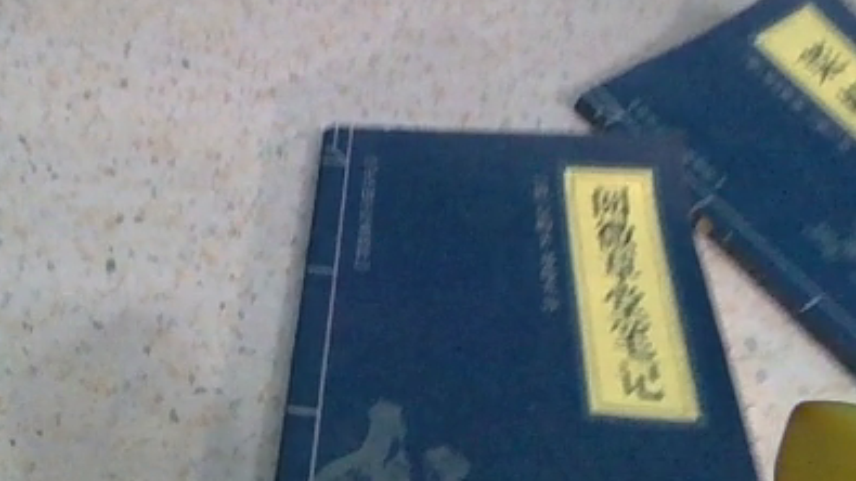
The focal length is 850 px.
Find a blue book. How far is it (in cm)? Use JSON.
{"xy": [514, 421], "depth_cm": 23.4}
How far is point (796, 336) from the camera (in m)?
0.280
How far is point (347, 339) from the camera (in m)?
0.250
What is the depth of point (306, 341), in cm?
24.9
